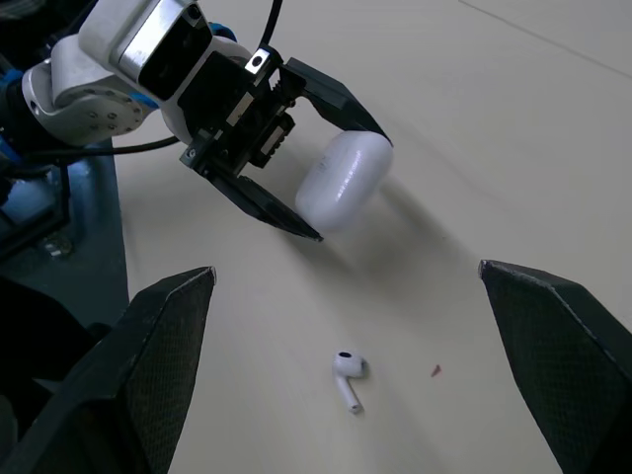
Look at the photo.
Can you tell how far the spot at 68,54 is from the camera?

It's 9.2 inches away.

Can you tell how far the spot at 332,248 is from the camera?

It's 10.2 inches away.

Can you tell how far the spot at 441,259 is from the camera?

It's 9.1 inches away.

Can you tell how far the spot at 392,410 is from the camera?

It's 7.5 inches away.

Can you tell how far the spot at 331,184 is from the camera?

It's 7.3 inches away.

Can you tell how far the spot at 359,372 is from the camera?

It's 7.9 inches away.

